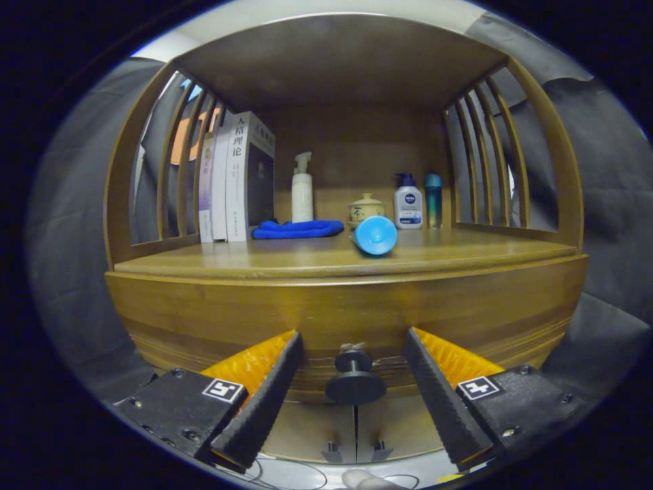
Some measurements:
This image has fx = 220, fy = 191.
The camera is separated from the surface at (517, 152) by 19.9 centimeters.
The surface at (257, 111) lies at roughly 44.2 centimeters from the camera.
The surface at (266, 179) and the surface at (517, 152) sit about 47.0 centimeters from each other.
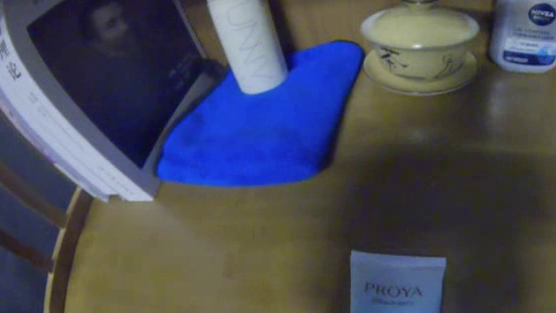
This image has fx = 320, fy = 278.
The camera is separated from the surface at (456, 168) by 16.7 centimeters.
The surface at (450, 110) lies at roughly 20.1 centimeters from the camera.
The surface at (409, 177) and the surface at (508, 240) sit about 7.0 centimeters from each other.
